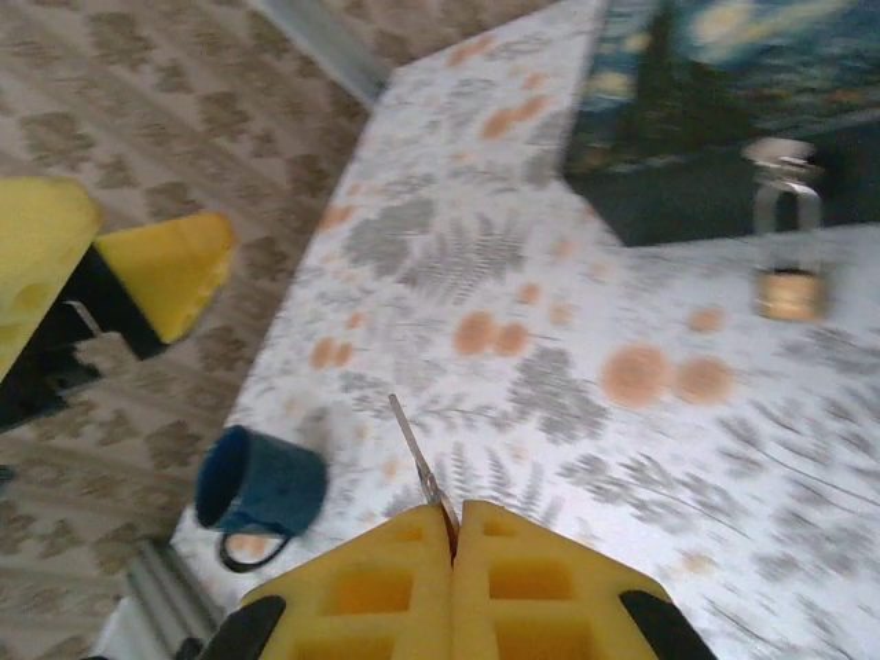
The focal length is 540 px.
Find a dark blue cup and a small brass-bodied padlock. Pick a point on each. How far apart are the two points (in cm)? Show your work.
Dark blue cup: pixel (261, 484), depth ~ 43.5 cm
Small brass-bodied padlock: pixel (792, 289), depth ~ 27.3 cm
Gap in the image plane ~ 35.9 cm
Depth gap = 43.5 - 27.3 = 16.2 cm
Distance = sqrt(gap in the image plane**2 + depth gap**2) = sqrt(35.9**2 + 16.2**2) = 39.4 cm
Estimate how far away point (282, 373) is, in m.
0.63
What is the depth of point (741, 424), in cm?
28.3
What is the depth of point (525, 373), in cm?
39.4
